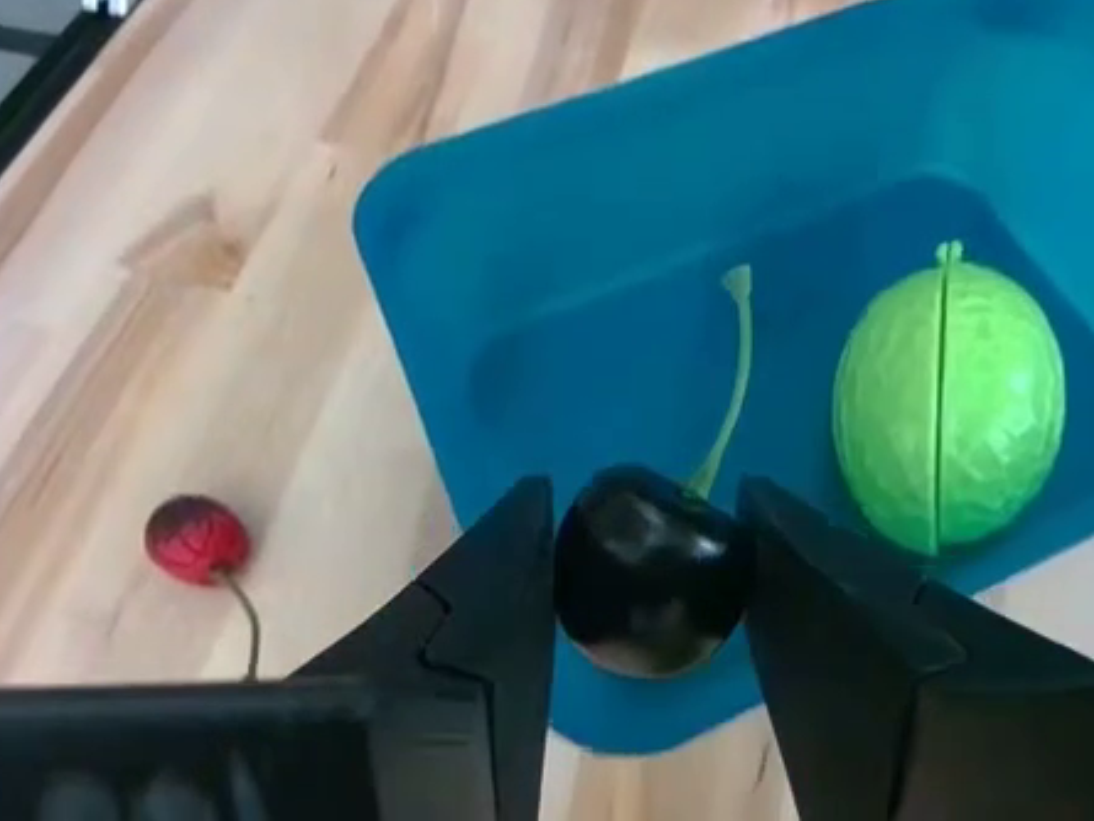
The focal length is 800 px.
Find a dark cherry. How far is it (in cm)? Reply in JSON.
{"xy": [647, 573], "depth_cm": 9.2}
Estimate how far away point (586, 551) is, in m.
0.10
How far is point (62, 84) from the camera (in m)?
0.28
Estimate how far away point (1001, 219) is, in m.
0.23
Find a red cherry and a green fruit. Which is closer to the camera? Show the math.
Red cherry: at (195, 539), depth ≈ 18.4 cm
Green fruit: at (950, 411), depth ≈ 16.2 cm
Depths: 16.2 < 18.4
Answer: green fruit
